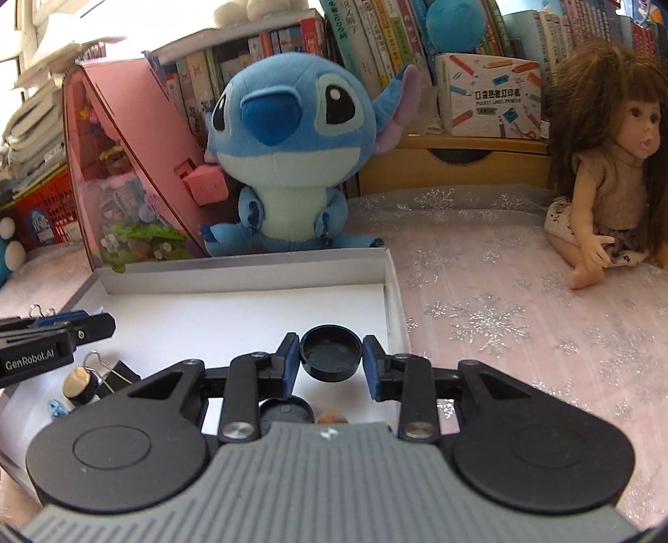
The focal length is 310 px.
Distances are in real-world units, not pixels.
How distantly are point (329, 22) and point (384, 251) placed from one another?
0.902 feet

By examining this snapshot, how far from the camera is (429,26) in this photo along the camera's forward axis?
0.260 meters

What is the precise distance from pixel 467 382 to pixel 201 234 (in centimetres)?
27.6

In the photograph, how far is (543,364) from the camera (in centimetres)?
16.1

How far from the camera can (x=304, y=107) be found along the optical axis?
0.667ft

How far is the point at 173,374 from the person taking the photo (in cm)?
7.6

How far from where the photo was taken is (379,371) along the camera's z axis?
0.098m

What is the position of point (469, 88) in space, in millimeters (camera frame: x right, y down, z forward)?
(151, -193, 274)

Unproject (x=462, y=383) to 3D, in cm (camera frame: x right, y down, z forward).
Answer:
(3.8, 3.4, 7.9)

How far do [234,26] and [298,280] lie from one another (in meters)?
0.307

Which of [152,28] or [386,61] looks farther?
[152,28]

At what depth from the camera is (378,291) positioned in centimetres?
23.9

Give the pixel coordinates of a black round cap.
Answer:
(331, 353)

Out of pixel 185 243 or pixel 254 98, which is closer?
pixel 254 98

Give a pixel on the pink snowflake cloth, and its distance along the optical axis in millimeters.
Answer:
[522, 317], 198 millimeters

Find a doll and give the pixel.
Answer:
[606,175]

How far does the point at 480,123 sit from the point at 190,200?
1.060 feet

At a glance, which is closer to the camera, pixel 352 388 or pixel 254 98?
pixel 352 388

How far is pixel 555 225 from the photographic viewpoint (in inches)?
9.85

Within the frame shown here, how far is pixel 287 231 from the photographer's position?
0.260m
